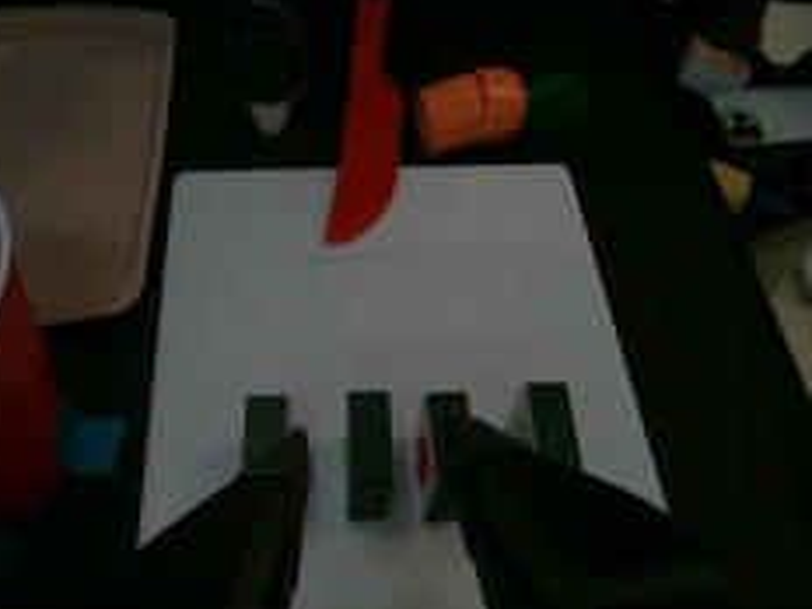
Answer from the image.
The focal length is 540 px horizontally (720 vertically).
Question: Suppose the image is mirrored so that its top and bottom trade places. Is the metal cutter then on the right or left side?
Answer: left

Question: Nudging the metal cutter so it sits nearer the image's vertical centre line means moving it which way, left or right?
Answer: right

